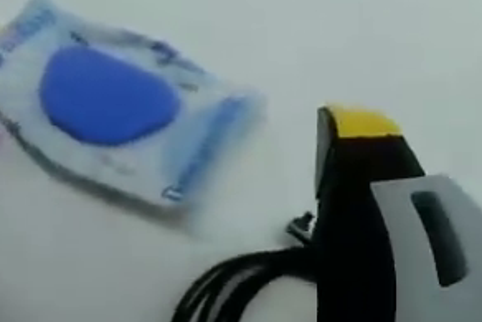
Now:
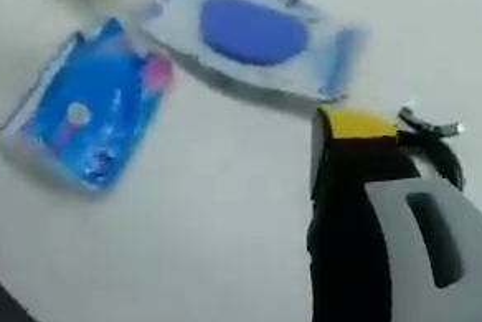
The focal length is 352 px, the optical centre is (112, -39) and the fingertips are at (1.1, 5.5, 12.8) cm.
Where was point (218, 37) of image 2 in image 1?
[55, 103]
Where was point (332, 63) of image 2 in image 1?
[194, 152]
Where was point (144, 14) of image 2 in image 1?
out of view
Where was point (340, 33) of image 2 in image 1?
[222, 106]
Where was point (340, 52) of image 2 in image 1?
[212, 135]
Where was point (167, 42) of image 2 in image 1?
out of view
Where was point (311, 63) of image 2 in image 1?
[164, 151]
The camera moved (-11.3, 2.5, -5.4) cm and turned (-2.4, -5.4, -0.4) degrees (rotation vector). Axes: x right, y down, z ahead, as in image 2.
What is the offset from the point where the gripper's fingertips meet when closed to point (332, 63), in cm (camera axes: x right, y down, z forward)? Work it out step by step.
Same point in image 1: (194, 152)
Lens distortion: too large to triangulate
Estimated depth ~ 24.4 cm
Right of the camera ~ 18.4 cm
Down from the camera ~ 8.6 cm
Offset = (right, down, depth) - fingertips = (18.4, 8.6, 24.4) - (1.1, 5.5, 12.8) = (17.3, 3.1, 11.6) cm
If I closed now, would that point be between the fingertips? no
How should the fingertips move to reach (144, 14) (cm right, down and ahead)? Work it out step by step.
Same point in image 1: out of view, so can't triangulate
Estimated depth ~ 33.5 cm
Right of the camera = (x - centre x) * depth / focal length = (144 - 112) * 33.5 / 352 = 3.0 cm
Down from the camera = (y - centre y) * depth / focal length = (14 - (-39)) * 33.5 / 352 = 5.0 cm
Offset = (right, down, depth) - fingertips = (3.0, 5.0, 33.5) - (1.1, 5.5, 12.8) = (1.9, -0.5, 20.7) cm
If I closed now, would that point be between the fingertips? no
